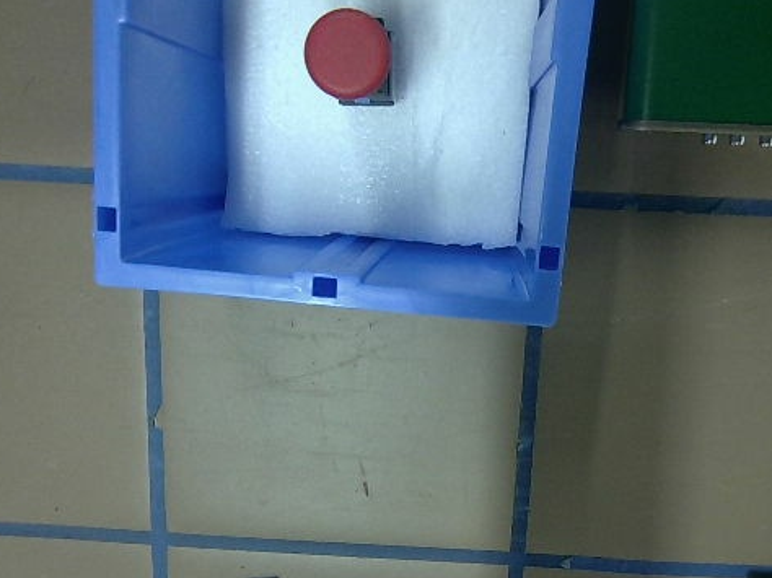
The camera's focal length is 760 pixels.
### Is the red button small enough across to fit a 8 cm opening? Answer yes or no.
Yes

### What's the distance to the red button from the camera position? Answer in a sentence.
It's 33.2 cm away.

